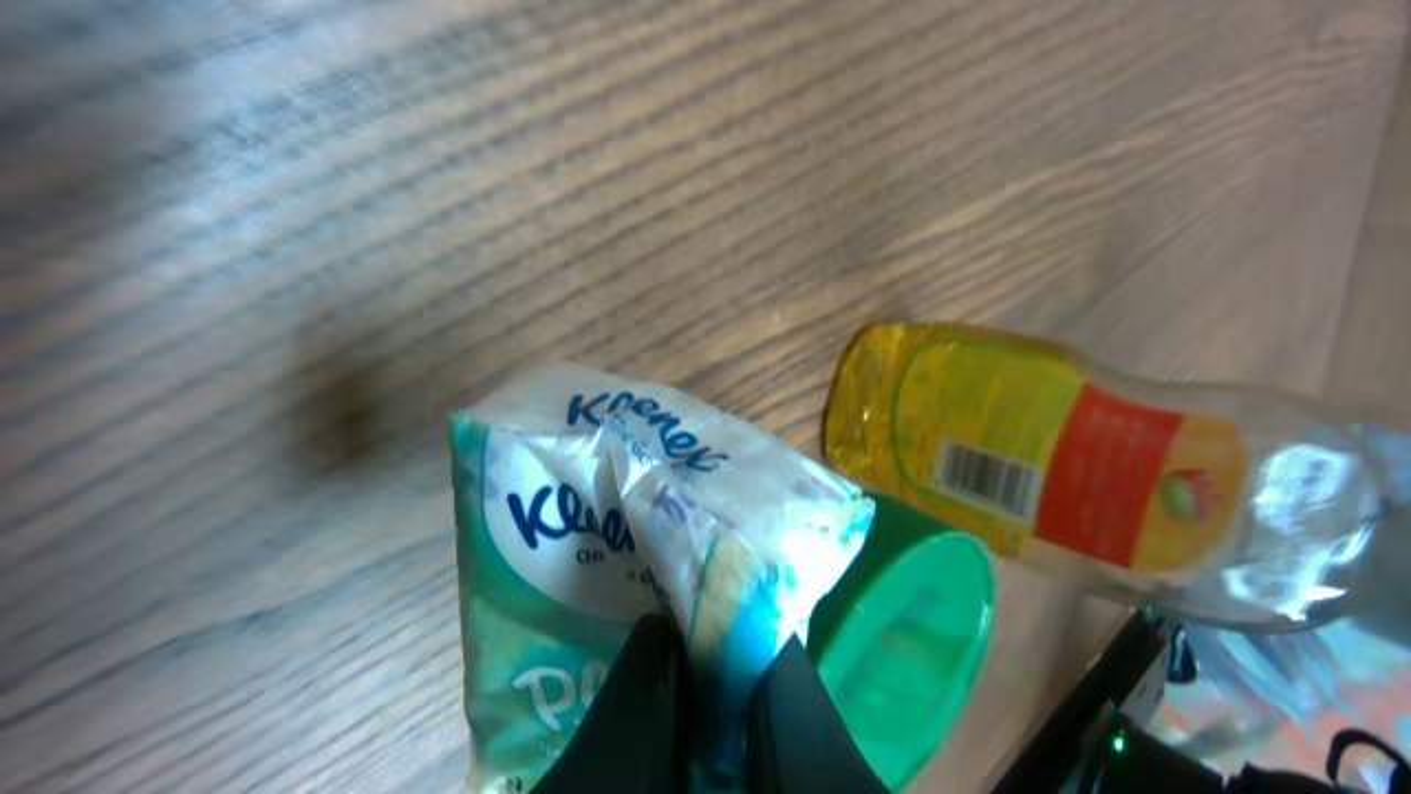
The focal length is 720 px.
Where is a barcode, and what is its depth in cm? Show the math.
Location: (993, 481)
Opposite edges: (937, 462), (1035, 496)
Size in pixels = √((1035 - 937)² + (496 - 462)²) = 104 px
Physical size ≈ 2.9 cm
Distance = focal length · physical size / size in pixels = 720 · 2.9 / 104 = 20.1 cm
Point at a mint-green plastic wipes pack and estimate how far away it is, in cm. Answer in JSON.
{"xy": [644, 508], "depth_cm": 8.6}
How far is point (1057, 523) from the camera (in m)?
0.189
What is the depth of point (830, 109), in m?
0.210
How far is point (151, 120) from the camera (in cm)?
11.6
